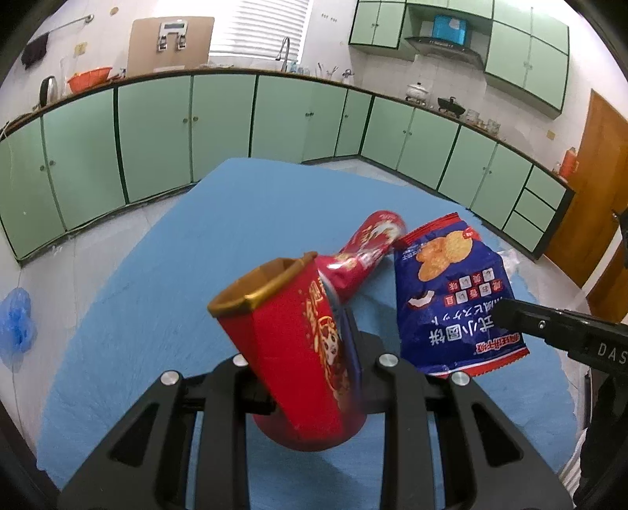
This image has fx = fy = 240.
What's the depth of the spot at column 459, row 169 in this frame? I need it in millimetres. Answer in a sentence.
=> Looking through the camera, the spot at column 459, row 169 is about 1778 mm away.
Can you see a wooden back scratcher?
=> no
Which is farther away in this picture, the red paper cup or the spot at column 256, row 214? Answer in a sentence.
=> Of the red paper cup and the spot at column 256, row 214, the more remote from the camera is the spot at column 256, row 214.
